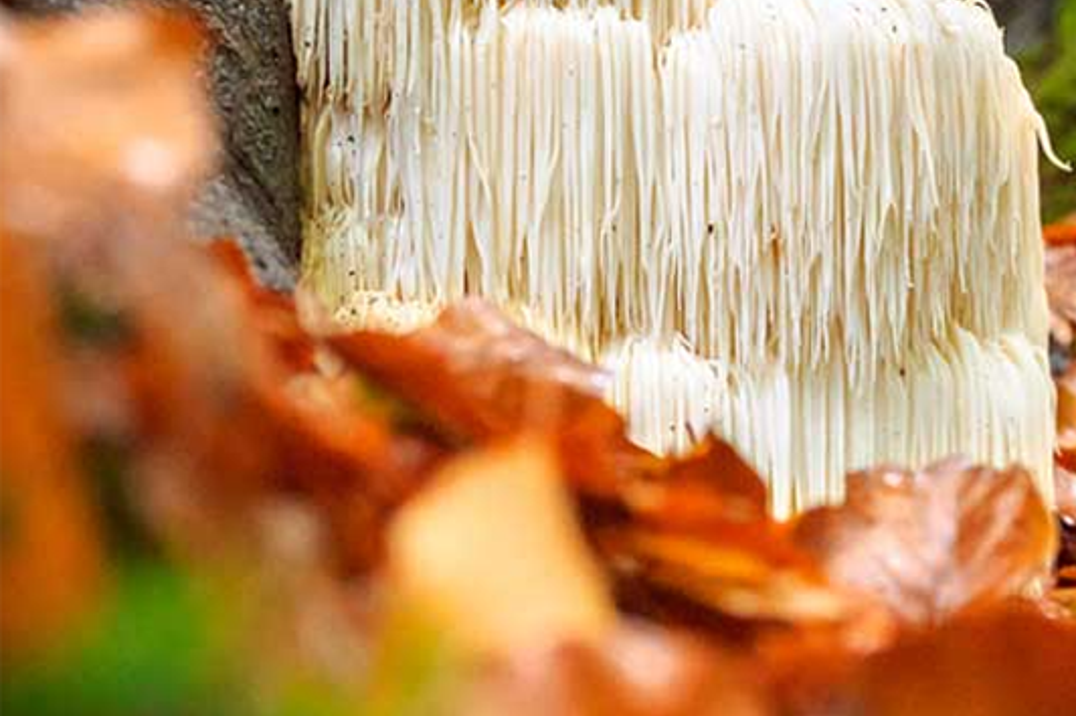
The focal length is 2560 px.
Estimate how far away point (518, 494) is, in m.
0.43
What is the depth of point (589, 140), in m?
0.66
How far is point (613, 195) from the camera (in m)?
0.66
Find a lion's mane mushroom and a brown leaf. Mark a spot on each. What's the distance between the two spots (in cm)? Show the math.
Lion's mane mushroom: at (664, 126), depth ≈ 66.1 cm
Brown leaf: at (549, 403), depth ≈ 53.6 cm
Offset in the image plane ≈ 6.6 cm
Depth offset = 66.1 − 53.6 = 12.5 cm
Distance = √(offset in the image plane² + depth offset²) = √(6.6² + 12.5²) = 14.1 cm
